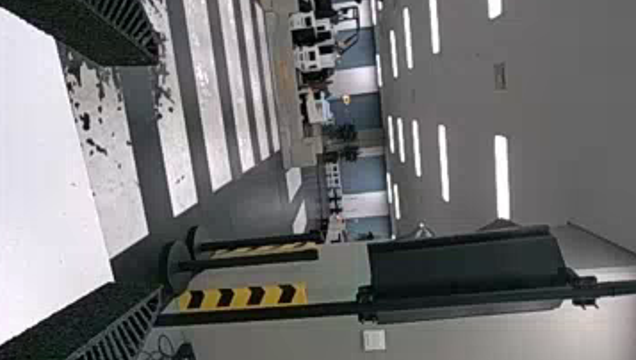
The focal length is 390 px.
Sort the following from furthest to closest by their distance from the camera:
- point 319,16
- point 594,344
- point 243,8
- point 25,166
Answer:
point 319,16 → point 243,8 → point 594,344 → point 25,166

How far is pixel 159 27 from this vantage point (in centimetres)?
249.5

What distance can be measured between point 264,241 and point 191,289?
1.890 ft

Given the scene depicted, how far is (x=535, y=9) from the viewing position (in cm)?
306.7

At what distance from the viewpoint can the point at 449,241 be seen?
1.576m

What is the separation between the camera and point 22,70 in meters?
1.215

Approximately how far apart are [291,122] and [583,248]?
17.856 feet

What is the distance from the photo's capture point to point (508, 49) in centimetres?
363.8

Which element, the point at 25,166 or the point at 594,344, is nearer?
the point at 25,166

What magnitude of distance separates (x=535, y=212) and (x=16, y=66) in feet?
12.299

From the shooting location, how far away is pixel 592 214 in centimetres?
264.2

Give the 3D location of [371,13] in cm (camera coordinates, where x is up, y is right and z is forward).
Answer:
(653.8, 207.9, 1506.0)

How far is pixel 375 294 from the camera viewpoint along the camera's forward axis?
5.062 ft

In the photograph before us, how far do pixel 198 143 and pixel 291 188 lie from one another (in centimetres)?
450.0

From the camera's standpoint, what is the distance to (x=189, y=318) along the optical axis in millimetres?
1532

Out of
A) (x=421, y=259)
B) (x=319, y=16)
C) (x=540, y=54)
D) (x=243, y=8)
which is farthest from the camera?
(x=319, y=16)

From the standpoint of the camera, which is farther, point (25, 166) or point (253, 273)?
point (253, 273)

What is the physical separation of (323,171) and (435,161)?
9047mm

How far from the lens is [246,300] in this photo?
2.341 metres

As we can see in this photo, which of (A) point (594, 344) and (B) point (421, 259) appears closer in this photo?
(B) point (421, 259)

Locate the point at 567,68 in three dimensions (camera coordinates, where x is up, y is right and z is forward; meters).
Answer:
(0.787, 1.755, 2.741)

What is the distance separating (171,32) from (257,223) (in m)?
2.466

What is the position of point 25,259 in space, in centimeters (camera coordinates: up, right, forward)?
(-24.7, -91.0, 117.2)
